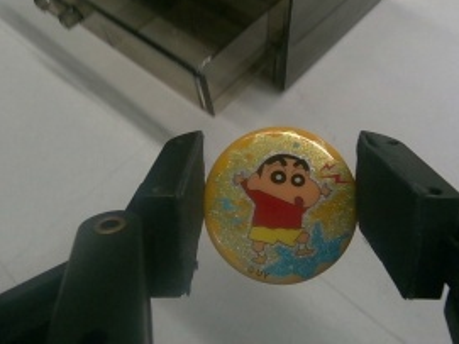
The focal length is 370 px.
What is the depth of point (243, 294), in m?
0.17
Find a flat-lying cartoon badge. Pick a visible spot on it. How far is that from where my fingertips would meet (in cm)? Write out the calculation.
Where the fingertips would meet: at (277, 161), depth ≈ 11.2 cm
Flat-lying cartoon badge: at (280, 212), depth ≈ 8.5 cm
Ahead = object depth - fingertip depth = 8.5 - 11.2 = -2.7 cm
Right of the fingertips ≈ -0.1 cm
Down from the fingertips ≈ 1.0 cm
Straight-line distance = √(ahead² + right² + down²) = √((-2.7)² + (-0.1)² + 1.0²) = 2.9 cm
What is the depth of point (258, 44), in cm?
18.5
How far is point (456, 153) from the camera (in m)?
0.21
